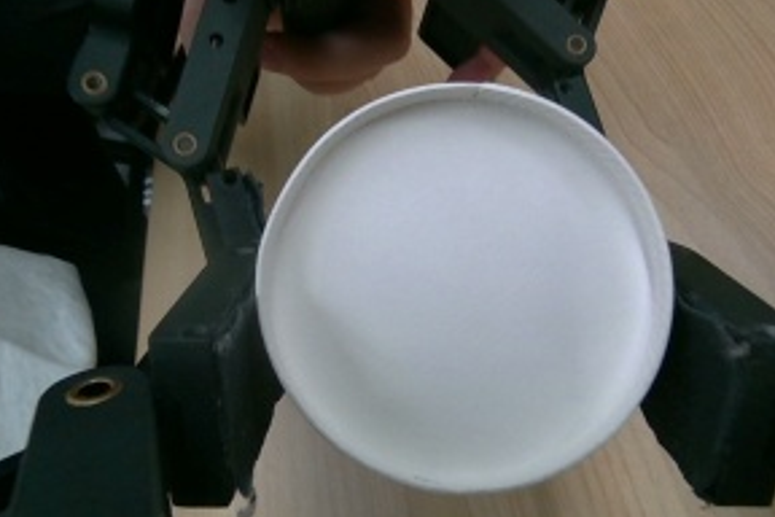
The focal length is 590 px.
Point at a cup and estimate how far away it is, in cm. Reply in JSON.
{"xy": [464, 276], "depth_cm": 7.7}
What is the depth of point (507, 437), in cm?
7.4
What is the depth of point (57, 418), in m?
0.062
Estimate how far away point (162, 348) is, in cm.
6.8
